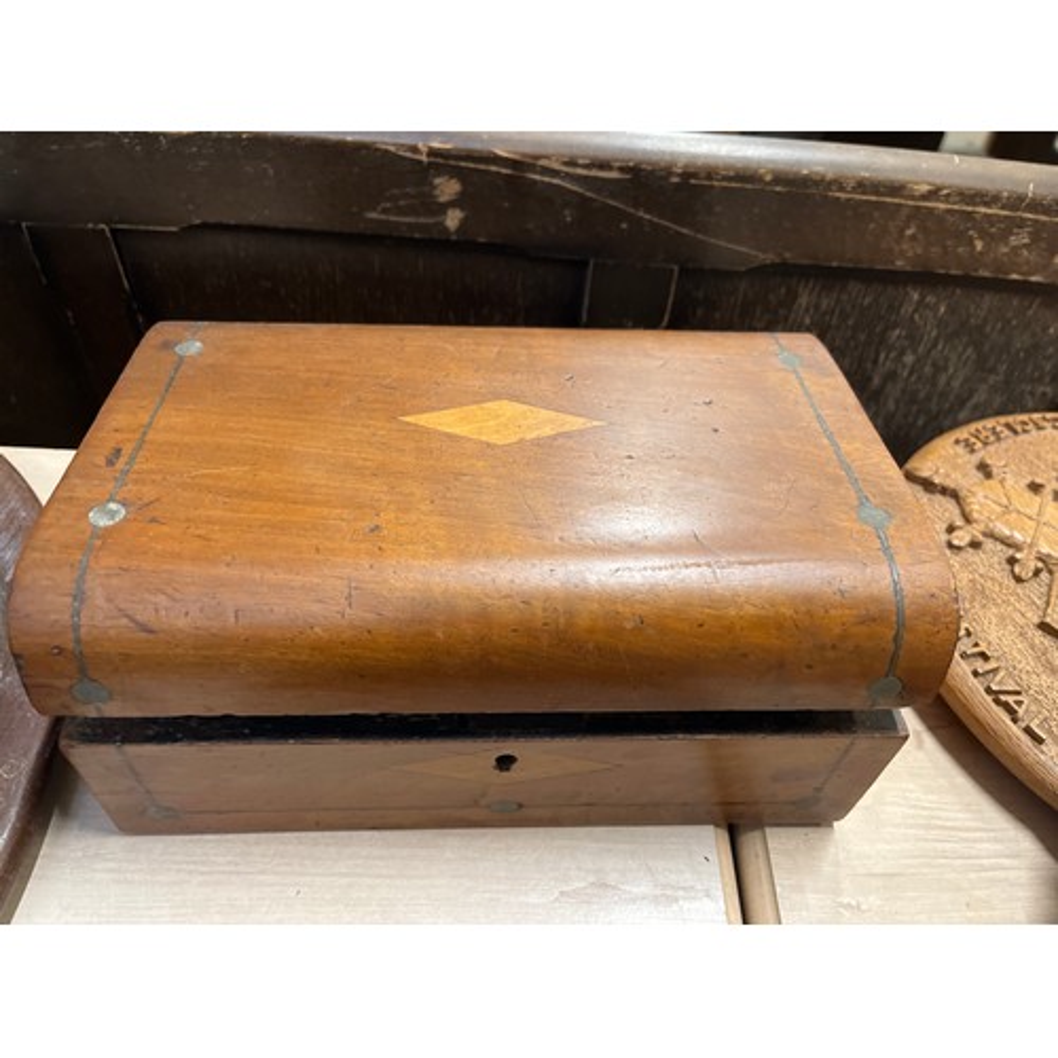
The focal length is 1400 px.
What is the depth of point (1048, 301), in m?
0.64
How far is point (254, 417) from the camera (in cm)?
49.4
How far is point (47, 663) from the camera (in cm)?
43.6
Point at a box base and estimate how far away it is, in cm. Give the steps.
Pixel: (481, 767)
Endpoints: (81, 773), (894, 754)
Size in pixels = sqrt((894 - 81)^2 + (773 - 754)^2) = 813 px
Actual size: about 28.3 cm
Depth = focal length * actual size / size in pixels = 1400 * 28.3 / 813 = 48.7 cm
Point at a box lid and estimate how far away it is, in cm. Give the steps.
Pixel: (481, 527)
Endpoints: (30, 540), (932, 534)
Size in pixels = sqrt((932 - 30)^2 + (540 - 534)^2) = 902 px
Actual size: about 29.2 cm
Depth = focal length * actual size / size in pixels = 1400 * 29.2 / 902 = 45.3 cm
